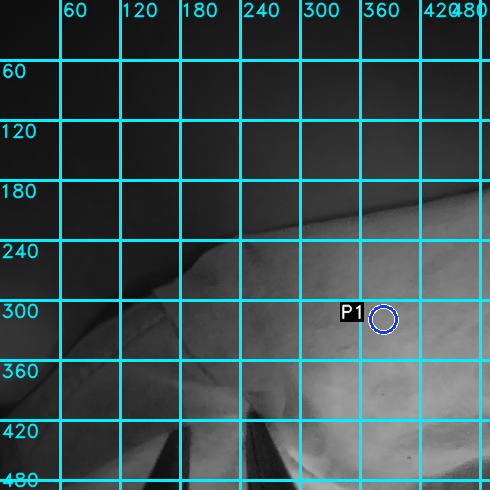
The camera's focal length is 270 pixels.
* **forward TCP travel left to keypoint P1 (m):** 0.02
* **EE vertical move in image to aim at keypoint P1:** up
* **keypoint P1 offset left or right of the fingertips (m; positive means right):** 0.06
